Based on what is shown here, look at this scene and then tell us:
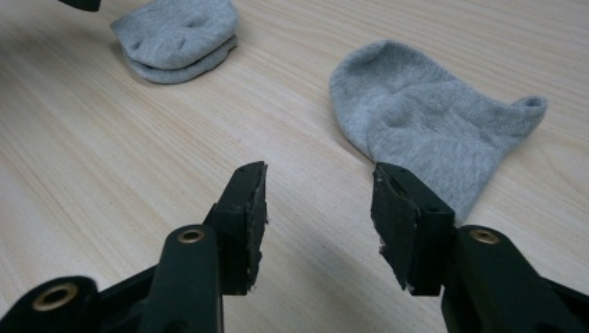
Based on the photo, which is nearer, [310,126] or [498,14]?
[310,126]

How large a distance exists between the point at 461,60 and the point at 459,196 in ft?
0.36

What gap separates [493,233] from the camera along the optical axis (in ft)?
0.21

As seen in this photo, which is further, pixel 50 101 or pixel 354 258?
pixel 50 101

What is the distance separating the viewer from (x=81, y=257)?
5.27 inches

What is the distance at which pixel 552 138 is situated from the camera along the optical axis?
0.16 meters

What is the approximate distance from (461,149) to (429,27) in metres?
0.12

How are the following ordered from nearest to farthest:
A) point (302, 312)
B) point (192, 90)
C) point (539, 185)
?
point (302, 312)
point (539, 185)
point (192, 90)

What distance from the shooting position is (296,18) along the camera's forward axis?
0.23 meters

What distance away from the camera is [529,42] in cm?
20.2

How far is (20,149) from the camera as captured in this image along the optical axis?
0.559 feet

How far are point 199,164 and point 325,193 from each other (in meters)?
0.07

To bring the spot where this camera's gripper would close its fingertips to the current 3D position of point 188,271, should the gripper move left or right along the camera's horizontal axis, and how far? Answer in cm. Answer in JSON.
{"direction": "left", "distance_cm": 2.9}

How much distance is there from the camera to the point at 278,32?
0.22 meters

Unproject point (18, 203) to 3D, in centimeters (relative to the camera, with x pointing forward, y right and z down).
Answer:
(15.1, -13.8, 1.9)

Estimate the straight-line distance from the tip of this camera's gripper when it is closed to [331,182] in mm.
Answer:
38

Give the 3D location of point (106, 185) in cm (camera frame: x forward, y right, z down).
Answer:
(15.4, -9.6, 1.0)

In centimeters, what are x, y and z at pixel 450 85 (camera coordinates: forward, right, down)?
(15.9, 8.3, -4.3)

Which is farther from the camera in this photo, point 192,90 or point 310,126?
point 192,90

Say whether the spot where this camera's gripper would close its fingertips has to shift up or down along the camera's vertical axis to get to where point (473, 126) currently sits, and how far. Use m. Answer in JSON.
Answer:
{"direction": "up", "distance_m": 0.026}

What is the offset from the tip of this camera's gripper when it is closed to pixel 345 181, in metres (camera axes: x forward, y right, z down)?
(0.037, 0.016, 0.001)

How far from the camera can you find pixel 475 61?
193 mm

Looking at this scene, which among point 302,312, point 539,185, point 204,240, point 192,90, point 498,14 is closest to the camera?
point 204,240

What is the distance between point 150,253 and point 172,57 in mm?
121

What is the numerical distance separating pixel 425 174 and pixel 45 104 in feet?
0.74

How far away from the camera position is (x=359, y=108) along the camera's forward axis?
16.4 centimetres

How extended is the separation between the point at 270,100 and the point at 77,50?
15.6cm
